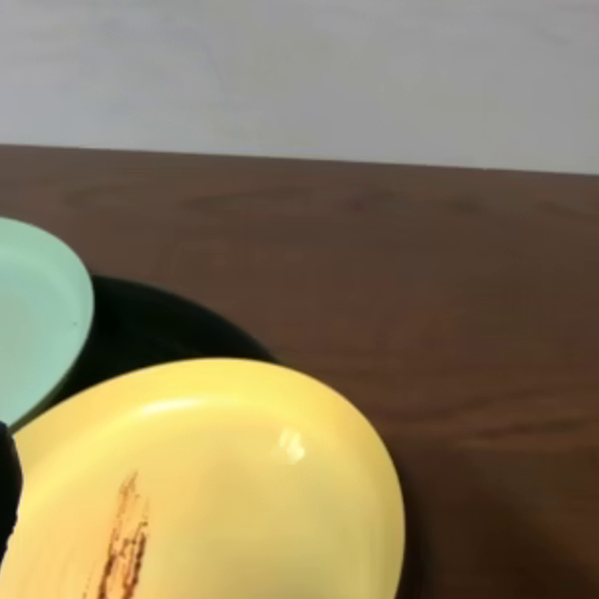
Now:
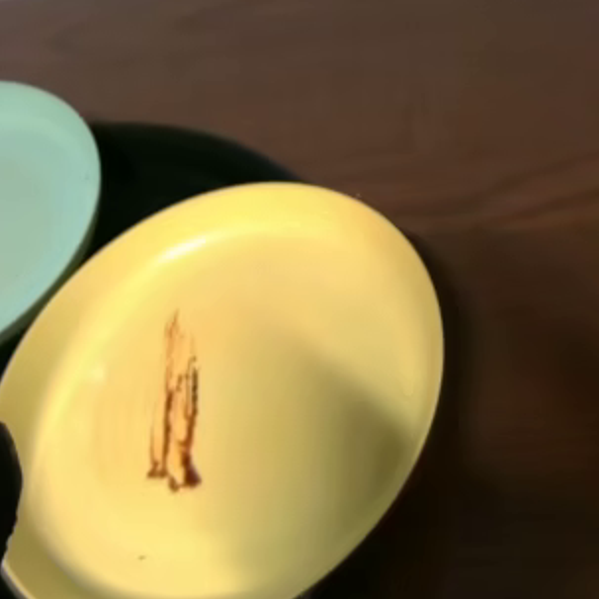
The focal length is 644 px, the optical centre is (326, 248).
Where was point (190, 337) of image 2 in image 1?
[145, 499]
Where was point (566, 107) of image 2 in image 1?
[532, 342]
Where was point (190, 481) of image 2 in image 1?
out of view
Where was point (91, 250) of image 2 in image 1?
[64, 394]
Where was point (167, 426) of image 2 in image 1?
[101, 592]
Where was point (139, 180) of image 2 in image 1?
[123, 337]
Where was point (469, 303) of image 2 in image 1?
[427, 514]
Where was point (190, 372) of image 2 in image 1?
[138, 537]
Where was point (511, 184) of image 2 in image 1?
[476, 404]
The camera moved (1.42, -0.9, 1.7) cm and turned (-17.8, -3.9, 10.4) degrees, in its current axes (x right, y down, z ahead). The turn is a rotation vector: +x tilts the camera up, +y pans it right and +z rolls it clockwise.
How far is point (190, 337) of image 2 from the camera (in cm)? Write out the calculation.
In image 1: (145, 499)
Lens distortion: small
Without the rotation = (145, 499) rotated by (17.8, 3.9, -10.4) degrees = (229, 308)
Parallax in x = 229 − 190 = 39 px
Pixels from centre = 229 − 326 = -97 px
Depth = (focal length × move right − pixels from centre × move ahead) ÷ parallax = (644 × 1.42 − (-97) × 1.7) ÷ 39 = (914.48 − (-164.9)) ÷ 39 = 1079.38 ÷ 39 = 27.7 cm
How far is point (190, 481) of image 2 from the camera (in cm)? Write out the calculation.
In image 1: out of view, so can't triangulate
Depth by eye ≈ 22.8 cm
